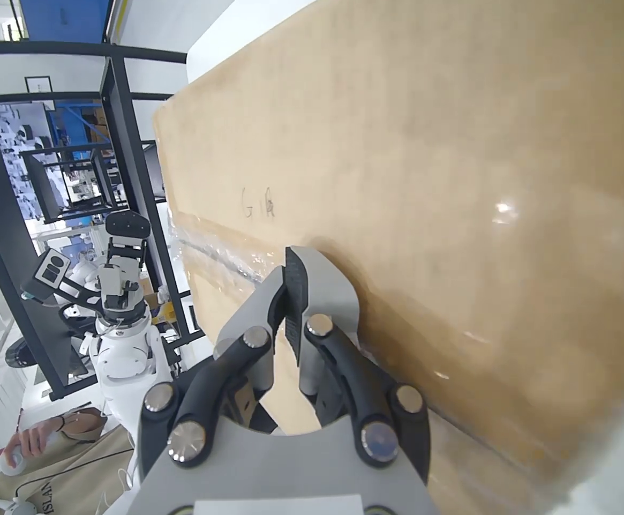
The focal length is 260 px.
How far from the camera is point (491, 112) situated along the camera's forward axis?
0.055 meters

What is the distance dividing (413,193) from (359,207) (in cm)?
1.9

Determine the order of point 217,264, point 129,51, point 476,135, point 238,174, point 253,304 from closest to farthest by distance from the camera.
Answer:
point 476,135, point 253,304, point 238,174, point 217,264, point 129,51

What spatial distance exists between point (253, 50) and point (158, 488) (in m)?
0.142

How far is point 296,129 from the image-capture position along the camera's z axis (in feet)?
0.321

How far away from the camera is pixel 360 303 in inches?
4.20

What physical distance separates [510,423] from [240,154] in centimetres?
15.5

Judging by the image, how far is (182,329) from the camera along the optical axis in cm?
72.1

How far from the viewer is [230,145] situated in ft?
0.449

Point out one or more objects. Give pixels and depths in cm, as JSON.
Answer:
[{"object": "box", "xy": [415, 156], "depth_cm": 6.9}]

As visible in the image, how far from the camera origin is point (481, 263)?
0.219ft

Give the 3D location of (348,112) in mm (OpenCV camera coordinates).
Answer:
(11, -45, 79)

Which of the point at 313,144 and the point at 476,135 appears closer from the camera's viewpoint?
the point at 476,135

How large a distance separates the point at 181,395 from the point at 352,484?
46 millimetres

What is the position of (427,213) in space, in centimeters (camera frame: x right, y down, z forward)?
(3.1, -1.2, 7.2)

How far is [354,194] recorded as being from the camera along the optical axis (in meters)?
0.087

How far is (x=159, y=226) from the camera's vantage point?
63.0 cm

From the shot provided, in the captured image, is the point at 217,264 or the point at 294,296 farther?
the point at 217,264
